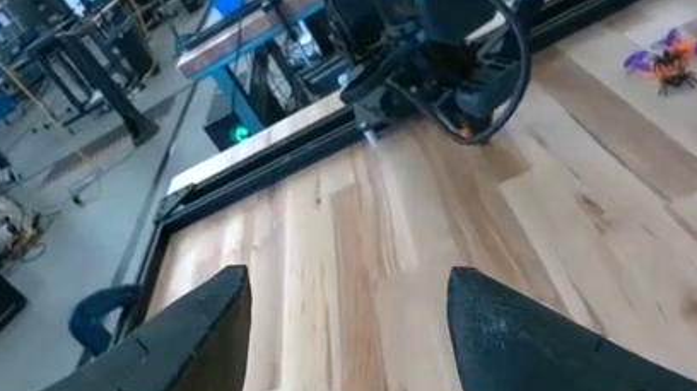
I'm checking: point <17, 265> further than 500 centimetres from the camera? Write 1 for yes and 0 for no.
0
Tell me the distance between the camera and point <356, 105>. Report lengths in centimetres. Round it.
71
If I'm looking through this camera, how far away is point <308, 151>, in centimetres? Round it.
71
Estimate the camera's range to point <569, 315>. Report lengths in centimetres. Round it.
37
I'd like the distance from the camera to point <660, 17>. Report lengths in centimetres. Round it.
59
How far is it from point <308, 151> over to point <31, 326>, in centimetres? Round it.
279
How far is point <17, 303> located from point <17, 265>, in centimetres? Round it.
68
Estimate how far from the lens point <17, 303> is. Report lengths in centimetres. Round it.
304
